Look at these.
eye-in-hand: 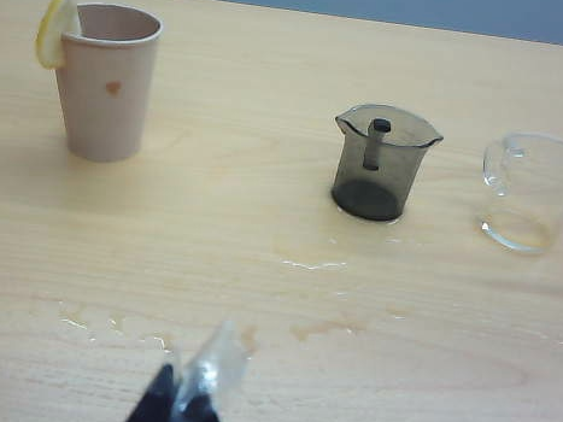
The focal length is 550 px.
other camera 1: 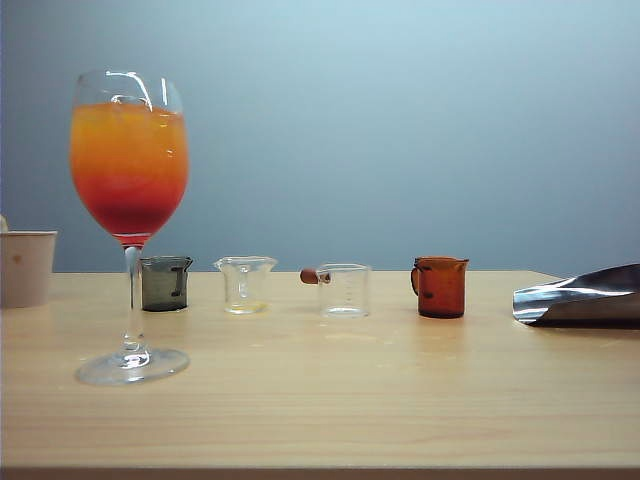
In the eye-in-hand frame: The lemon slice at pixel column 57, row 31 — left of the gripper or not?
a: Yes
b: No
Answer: a: Yes
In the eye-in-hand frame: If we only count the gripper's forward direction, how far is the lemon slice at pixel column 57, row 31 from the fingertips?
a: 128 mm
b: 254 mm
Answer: b: 254 mm
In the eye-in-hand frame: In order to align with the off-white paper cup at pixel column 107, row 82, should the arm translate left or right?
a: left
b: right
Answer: a: left
